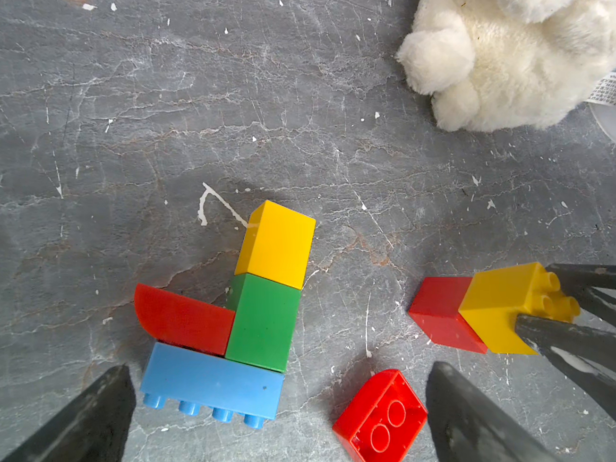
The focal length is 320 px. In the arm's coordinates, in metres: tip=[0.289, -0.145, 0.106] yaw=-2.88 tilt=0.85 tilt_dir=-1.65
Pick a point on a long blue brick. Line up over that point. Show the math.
Long blue brick: pixel (214, 380)
Where the gripper would land: (232, 362)
Error right in the picture ≈ -0.007 m
Error up in the picture ≈ -0.007 m
Picture right, in the arm's axes = (cos(yaw), sin(yaw)) = (cos(-2.88), sin(-2.88)) = (-0.966, -0.259)
Picture up, in the arm's axes = (-sin(yaw), cos(yaw)) = (0.259, -0.966)
Move = error right × picture right + error up × picture up = -0.007 × (-0.966, -0.259) + (-0.007) × (0.259, -0.966) = (0.005, 0.009) m
New position = tip + move = (0.289, -0.145) + (0.005, 0.009) = (0.294, -0.136) m
Length of the move = √(0.005² + 0.009²) = 0.010 m
Lined up before the move (within 0.02 m)? 0.010 < 0.02, so yes
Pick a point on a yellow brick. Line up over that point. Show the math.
Yellow brick: pixel (278, 242)
Where the gripper would land: (232, 362)
Error right in the picture ≈ 0.022 m
Error up in the picture ≈ 0.054 m
Picture right, in the arm's axes = (cos(yaw), sin(yaw)) = (cos(-2.88), sin(-2.88)) = (-0.966, -0.259)
Picture up, in the arm's axes = (-sin(yaw), cos(yaw)) = (0.259, -0.966)
Move = error right × picture right + error up × picture up = 0.022 × (-0.966, -0.259) + 0.054 × (0.259, -0.966) = (-0.007, -0.058) m
New position = tip + move = (0.289, -0.145) + (-0.007, -0.058) = (0.282, -0.203) m
Length of the move = √((-0.007)² + (-0.058)²) = 0.058 m
Lined up before the move (within 0.02 m)? 0.058 ≥ 0.02, so no
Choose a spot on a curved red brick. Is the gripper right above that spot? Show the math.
Curved red brick: pixel (180, 317)
Where the gripper would land: (232, 362)
Error right in the picture ≈ -0.025 m
Error up in the picture ≈ 0.018 m
Picture right, in the arm's axes = (cos(yaw), sin(yaw)) = (cos(-2.88), sin(-2.88)) = (-0.966, -0.259)
Picture up, in the arm's axes = (-sin(yaw), cos(yaw)) = (0.259, -0.966)
Move = error right × picture right + error up × picture up = -0.025 × (-0.966, -0.259) + 0.018 × (0.259, -0.966) = (0.029, -0.011) m
New position = tip + move = (0.289, -0.145) + (0.029, -0.011) = (0.318, -0.156) m
Length of the move = √(0.029² + (-0.011)²) = 0.031 m
Lined up (within 0.02 m)? 0.031 ≥ 0.02, so no
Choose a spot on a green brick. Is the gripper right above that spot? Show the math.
Green brick: pixel (261, 324)
Where the gripper would land: (232, 362)
Error right in the picture ≈ 0.015 m
Error up in the picture ≈ 0.016 m
Picture right, in the arm's axes = (cos(yaw), sin(yaw)) = (cos(-2.88), sin(-2.88)) = (-0.966, -0.259)
Picture up, in the arm's axes = (-sin(yaw), cos(yaw)) = (0.259, -0.966)
Move = error right × picture right + error up × picture up = 0.015 × (-0.966, -0.259) + 0.016 × (0.259, -0.966) = (-0.010, -0.019) m
New position = tip + move = (0.289, -0.145) + (-0.010, -0.019) = (0.279, -0.164) m
Length of the move = √((-0.010)² + (-0.019)²) = 0.021 m
Lined up (within 0.02 m)? 0.021 ≥ 0.02, so no
